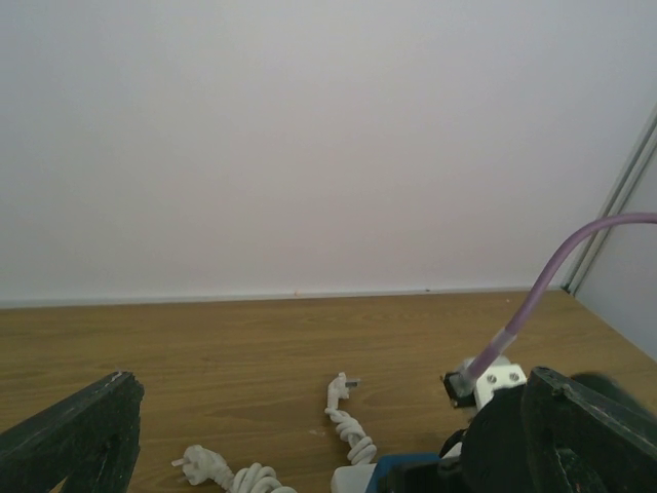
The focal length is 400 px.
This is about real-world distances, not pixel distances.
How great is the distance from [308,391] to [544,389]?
1.518 feet

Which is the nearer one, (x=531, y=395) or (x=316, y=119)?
(x=531, y=395)

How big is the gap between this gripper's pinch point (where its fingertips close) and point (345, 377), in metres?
0.438

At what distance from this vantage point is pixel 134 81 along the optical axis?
1.624 ft

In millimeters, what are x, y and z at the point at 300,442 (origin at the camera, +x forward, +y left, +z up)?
(451, 30, -215)

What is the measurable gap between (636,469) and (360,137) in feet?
1.933

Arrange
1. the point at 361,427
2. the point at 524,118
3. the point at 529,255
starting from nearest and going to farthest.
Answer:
the point at 361,427, the point at 524,118, the point at 529,255

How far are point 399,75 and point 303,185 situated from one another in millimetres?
214

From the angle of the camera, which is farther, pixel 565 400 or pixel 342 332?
pixel 342 332

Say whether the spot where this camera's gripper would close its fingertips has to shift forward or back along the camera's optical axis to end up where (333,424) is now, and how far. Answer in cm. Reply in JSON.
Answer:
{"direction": "forward", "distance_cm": 38.3}

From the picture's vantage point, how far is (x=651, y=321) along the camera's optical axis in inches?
30.04

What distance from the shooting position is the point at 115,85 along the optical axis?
0.491 metres

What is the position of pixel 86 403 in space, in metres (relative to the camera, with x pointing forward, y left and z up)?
(0.075, 0.045, -0.029)

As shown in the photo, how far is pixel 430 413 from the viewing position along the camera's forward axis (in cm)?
51.7

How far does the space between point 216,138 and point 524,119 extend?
504mm

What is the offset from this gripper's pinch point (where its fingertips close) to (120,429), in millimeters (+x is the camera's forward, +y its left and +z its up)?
(-9, 45, -4)

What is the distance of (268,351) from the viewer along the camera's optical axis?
566 millimetres

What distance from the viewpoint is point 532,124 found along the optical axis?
0.684 meters

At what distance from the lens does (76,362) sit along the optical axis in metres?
0.494

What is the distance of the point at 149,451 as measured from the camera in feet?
1.350

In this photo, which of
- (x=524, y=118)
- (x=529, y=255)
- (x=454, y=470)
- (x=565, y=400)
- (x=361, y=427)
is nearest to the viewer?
(x=565, y=400)

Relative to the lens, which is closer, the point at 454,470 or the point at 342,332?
the point at 454,470

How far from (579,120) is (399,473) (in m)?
0.711

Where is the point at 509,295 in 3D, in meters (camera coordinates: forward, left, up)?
(0.816, -0.371, -0.090)

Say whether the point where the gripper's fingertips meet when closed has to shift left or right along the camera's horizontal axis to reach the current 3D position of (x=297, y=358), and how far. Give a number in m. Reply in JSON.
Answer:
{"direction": "left", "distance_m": 0.043}

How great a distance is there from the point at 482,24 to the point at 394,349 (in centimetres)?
49.5

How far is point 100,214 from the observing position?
565 mm
